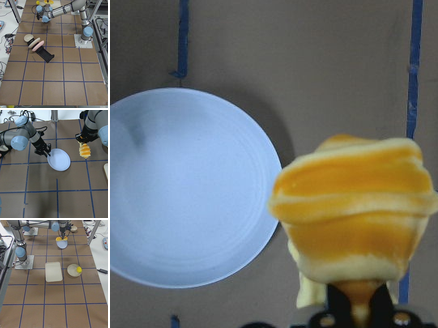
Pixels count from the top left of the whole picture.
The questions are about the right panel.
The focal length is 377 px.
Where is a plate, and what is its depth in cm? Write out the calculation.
Position in the image: (170, 189)
Endpoints: (166, 287), (178, 88)
Size in the image = sqrt((178 - 166)^2 + (287 - 88)^2) = 199 px
Actual size: about 20.9 cm
Distance = focal length * actual size / size in the image = 377 * 20.9 / 199 = 39.6 cm
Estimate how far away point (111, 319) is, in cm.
41.4
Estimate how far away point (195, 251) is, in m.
0.404
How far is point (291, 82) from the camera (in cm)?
39.8
